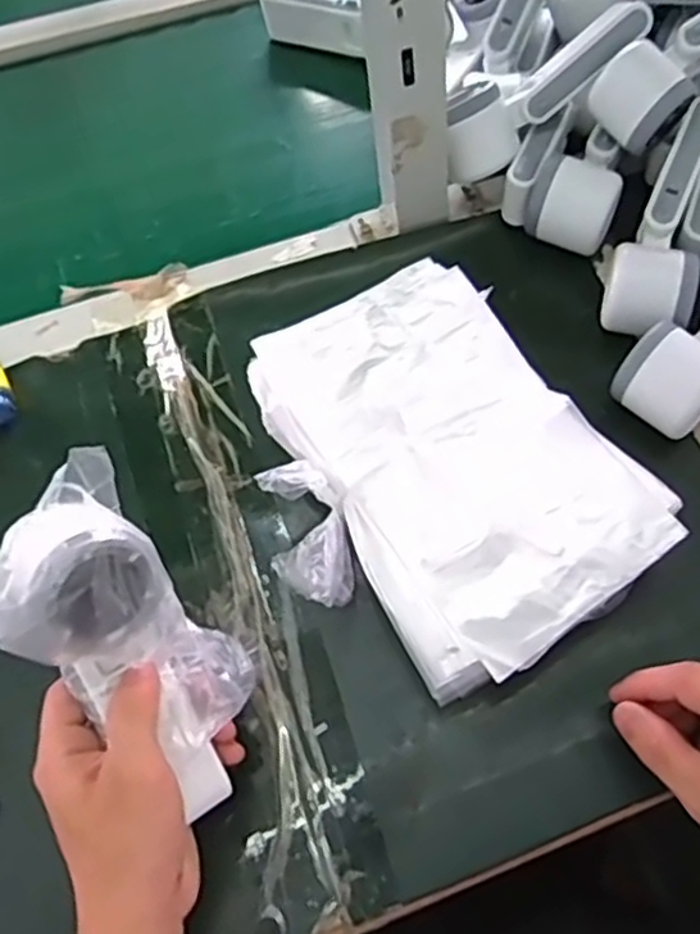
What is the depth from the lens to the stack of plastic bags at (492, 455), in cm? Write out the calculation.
Edge pixels: (368, 288), (578, 626)
Actual size parallel to the image plane ≈ 23.4 cm
Apparent size = √((578 - 368)² + (626 - 288)²) = 398 px
Focal length ≈ 810 px
Distance = focal length · actual size / apparent size = 810 · 23.4 / 398 = 47.6 cm
